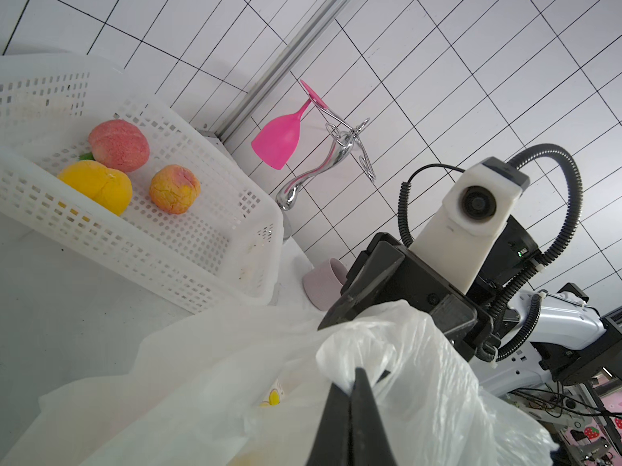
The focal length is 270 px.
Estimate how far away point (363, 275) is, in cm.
17.3
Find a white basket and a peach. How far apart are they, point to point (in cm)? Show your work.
White basket: pixel (25, 105), depth: about 29.4 cm
Peach: pixel (174, 190), depth: about 41.9 cm
Gap in the image plane: about 11.1 cm
Depth gap = 41.9 - 29.4 = 12.5 cm
Straight-line distance = sqrt(gap in the image plane^2 + depth gap^2) = sqrt(11.1^2 + 12.5^2) = 16.7 cm
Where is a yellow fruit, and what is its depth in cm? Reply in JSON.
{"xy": [99, 182], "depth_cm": 31.5}
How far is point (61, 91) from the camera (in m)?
0.330
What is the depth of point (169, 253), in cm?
29.1
